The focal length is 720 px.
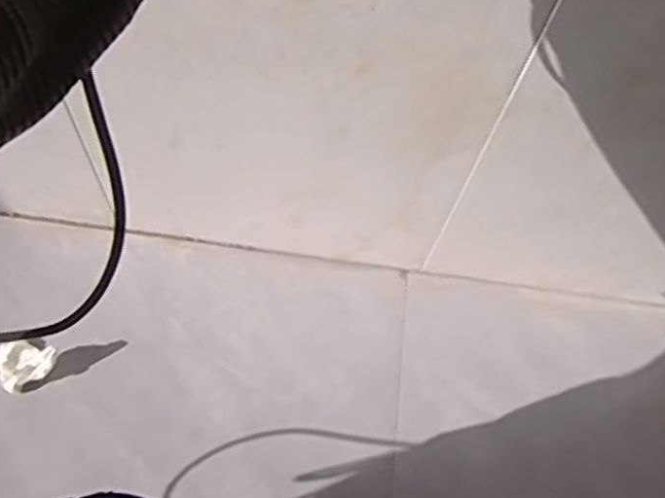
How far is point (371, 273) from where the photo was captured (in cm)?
93.5

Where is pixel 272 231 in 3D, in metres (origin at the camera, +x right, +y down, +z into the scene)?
(-0.075, -0.022, 0.892)

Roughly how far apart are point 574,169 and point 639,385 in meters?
0.35

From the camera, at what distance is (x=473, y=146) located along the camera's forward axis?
0.67m

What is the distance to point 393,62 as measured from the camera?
57.8cm

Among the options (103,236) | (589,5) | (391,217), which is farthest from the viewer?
(103,236)

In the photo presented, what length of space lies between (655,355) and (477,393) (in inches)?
8.99

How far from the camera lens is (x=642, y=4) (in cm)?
50.1

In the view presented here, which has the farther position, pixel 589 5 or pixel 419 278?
pixel 419 278

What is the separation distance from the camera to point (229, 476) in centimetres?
81.1

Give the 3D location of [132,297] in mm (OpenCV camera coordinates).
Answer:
(-244, 59, 869)

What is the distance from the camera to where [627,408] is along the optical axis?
2.899ft

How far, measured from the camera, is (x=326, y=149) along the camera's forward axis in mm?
701

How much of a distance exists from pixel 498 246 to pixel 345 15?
1.331 feet

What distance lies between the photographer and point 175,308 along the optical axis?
87.8 centimetres

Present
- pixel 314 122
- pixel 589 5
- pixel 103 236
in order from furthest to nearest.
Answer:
pixel 103 236 > pixel 314 122 > pixel 589 5

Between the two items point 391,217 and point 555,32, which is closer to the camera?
point 555,32

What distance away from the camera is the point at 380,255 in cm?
90.1

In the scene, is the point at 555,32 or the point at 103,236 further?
the point at 103,236

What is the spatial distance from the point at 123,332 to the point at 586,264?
55.5 centimetres

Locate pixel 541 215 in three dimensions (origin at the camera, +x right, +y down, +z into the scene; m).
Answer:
(0.217, -0.035, 0.766)

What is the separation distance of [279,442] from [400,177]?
33.4 centimetres

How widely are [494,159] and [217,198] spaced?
12.40 inches
